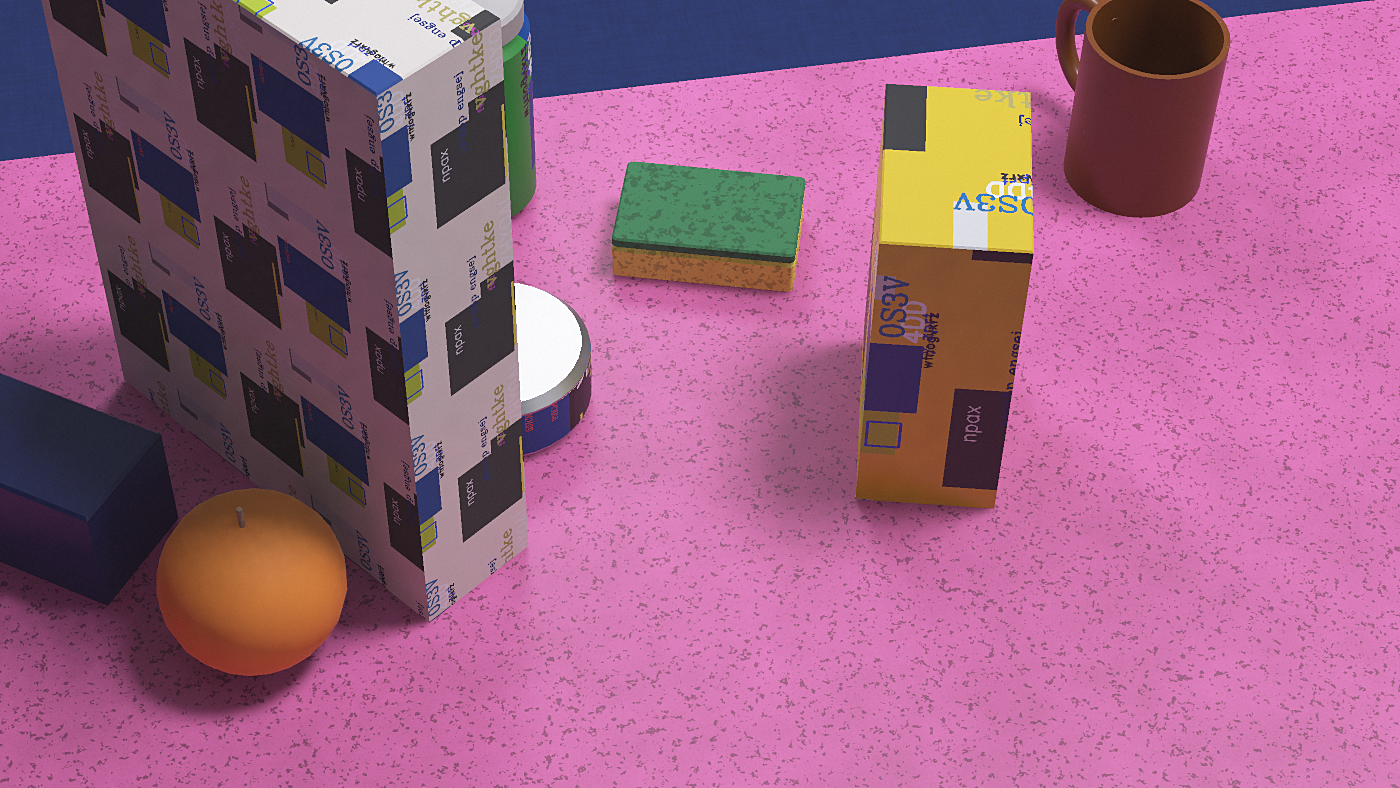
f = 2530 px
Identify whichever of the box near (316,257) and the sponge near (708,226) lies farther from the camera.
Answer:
The sponge is further away.
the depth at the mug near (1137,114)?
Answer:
It's about 119.3 cm away.
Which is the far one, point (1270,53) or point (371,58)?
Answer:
Point (1270,53) is the more distant one.
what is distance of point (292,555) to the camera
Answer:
Roughly 100.1 cm from the viewpoint.
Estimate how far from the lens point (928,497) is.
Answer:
Roughly 110.6 cm from the viewpoint.
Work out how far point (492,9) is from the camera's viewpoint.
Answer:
About 114.9 cm from the camera.
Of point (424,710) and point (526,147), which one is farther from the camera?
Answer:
I'd go with point (526,147).
